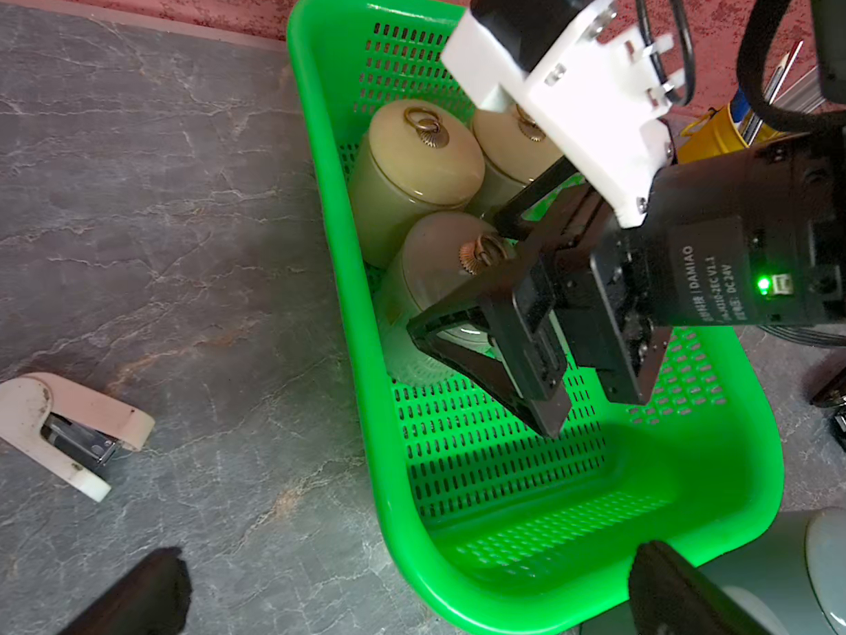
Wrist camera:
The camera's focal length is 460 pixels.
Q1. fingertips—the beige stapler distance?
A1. roughly 215mm

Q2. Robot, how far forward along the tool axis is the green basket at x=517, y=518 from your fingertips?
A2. roughly 149mm

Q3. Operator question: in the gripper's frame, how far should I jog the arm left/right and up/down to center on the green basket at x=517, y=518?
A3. right by 71mm, down by 165mm

